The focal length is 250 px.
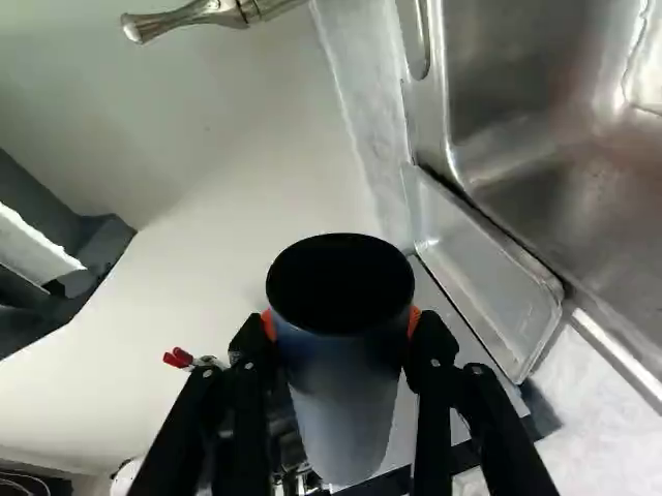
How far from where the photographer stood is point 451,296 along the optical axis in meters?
0.474

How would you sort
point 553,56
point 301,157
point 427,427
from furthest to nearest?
point 301,157, point 553,56, point 427,427

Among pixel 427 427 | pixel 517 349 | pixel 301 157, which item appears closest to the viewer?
pixel 427 427

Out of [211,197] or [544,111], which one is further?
[211,197]

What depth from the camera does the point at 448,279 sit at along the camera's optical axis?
0.501m

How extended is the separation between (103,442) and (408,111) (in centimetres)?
151.7

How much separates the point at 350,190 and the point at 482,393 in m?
0.447

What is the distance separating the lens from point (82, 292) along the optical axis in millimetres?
324

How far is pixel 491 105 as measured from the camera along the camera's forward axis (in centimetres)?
29.6

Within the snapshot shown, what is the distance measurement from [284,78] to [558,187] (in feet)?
1.281

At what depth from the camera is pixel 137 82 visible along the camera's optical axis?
33.1cm

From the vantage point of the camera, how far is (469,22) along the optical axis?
241 mm

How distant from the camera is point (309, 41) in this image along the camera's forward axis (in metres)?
0.346

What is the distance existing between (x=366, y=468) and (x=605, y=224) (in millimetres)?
297

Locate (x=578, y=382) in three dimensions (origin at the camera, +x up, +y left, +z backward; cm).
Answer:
(-13.2, -25.2, -25.4)

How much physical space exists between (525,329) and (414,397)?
7.37 inches

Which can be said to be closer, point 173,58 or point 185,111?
point 173,58

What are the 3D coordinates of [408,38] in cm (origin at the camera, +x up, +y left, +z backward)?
(26.1, -8.1, -28.8)

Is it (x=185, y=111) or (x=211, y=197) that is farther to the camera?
(x=211, y=197)

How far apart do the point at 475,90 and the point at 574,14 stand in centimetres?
11.5

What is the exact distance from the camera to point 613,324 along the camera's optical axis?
0.624 ft

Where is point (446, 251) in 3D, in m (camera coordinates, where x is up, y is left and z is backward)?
(0.013, -0.214, -0.499)

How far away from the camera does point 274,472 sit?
0.544 m
